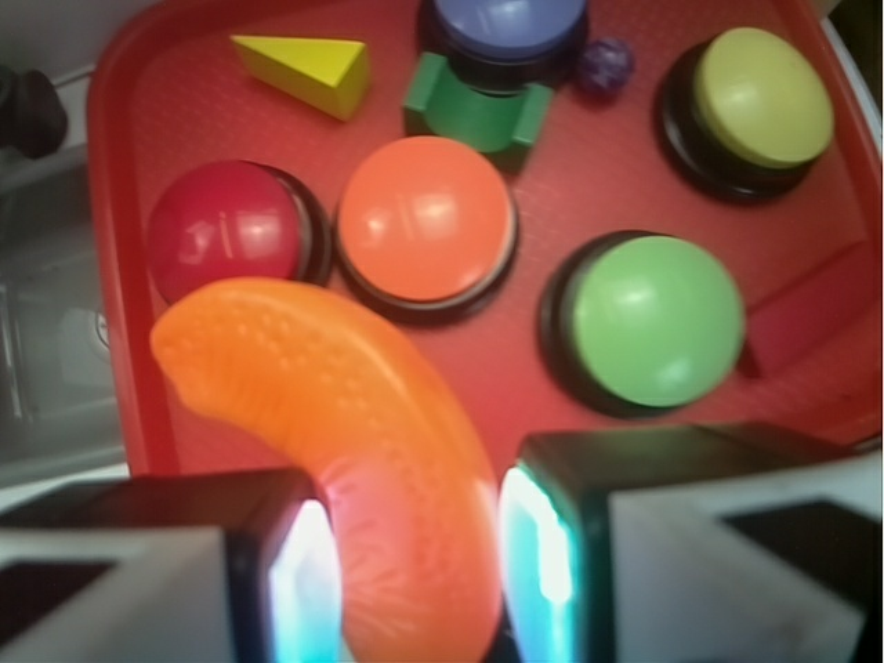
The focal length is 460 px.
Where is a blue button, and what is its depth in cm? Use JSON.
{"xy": [517, 31], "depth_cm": 19.1}
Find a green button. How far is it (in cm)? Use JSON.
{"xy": [658, 304], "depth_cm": 18.1}
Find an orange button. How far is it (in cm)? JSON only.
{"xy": [428, 210], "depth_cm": 18.3}
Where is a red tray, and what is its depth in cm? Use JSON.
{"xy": [176, 104], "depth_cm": 22.4}
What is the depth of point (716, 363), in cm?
18.1
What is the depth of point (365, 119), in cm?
22.1
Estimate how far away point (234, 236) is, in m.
0.182
